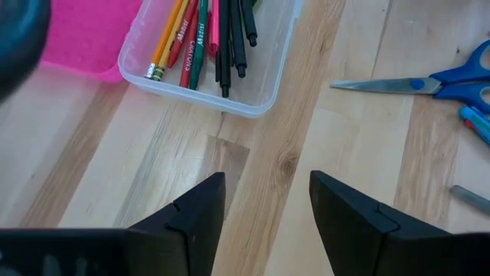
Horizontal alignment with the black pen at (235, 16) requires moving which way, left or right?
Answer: left
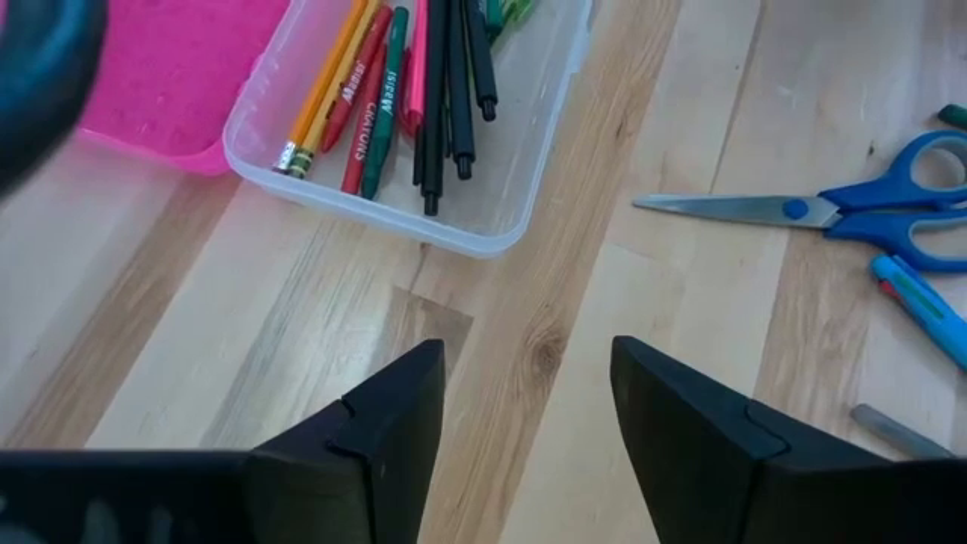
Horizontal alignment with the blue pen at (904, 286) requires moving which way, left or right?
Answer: right
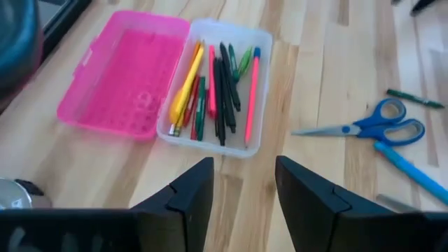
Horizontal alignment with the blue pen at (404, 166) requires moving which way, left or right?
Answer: right
